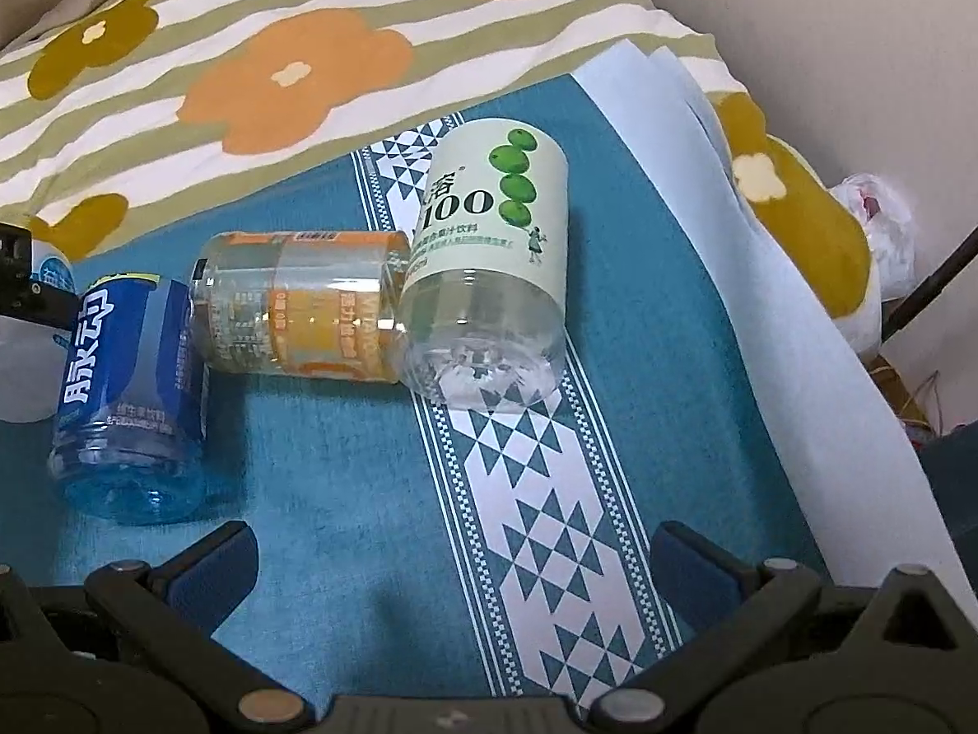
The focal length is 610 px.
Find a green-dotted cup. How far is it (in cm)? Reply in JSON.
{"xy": [488, 262], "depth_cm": 19.5}
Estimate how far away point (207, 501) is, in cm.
23.5
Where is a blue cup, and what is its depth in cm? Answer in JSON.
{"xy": [132, 385], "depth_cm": 19.6}
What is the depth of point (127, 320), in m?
0.206
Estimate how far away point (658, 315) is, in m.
0.247
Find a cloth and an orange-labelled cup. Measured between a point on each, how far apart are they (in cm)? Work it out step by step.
Cloth: pixel (341, 468), depth ≈ 23.6 cm
Orange-labelled cup: pixel (301, 318), depth ≈ 20.7 cm
Offset across the image ≈ 5.6 cm
Depth offset = 23.6 − 20.7 = 2.9 cm
Straight-line distance = √(offset across the image² + depth offset²) = √(5.6² + 2.9²) = 6.3 cm
